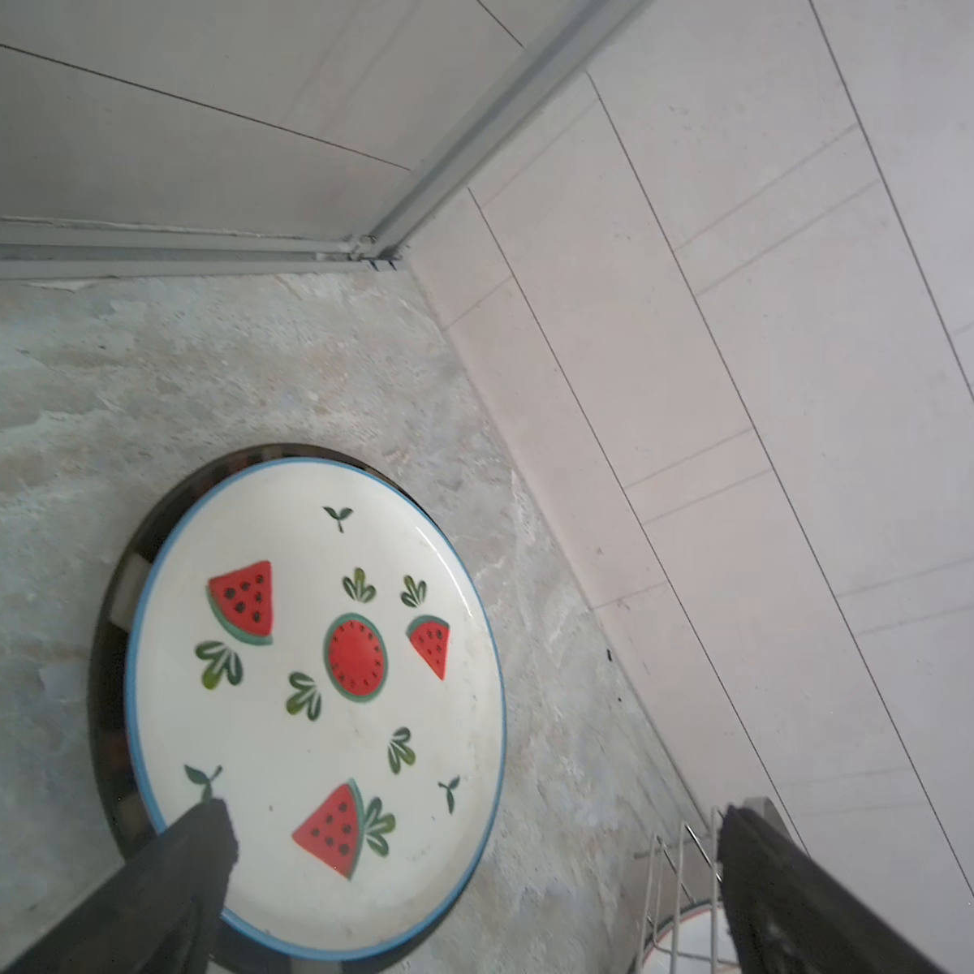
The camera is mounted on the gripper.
<question>Set the gripper width for the watermelon slice at column 239, row 590: how wide is it?
A. 11.5 cm B. 24.8 cm C. 2.5 cm D. 5.4 cm</question>
<answer>C.</answer>
<question>How far is the watermelon slice at column 239, row 590 from where the picture was taken?
A. 45.5 cm B. 87.9 cm C. 23.5 cm D. 169.9 cm</question>
<answer>C.</answer>
<question>i need the depth for the plate at column 315, row 678
A. 25.0 cm B. 13.8 cm</question>
<answer>A.</answer>
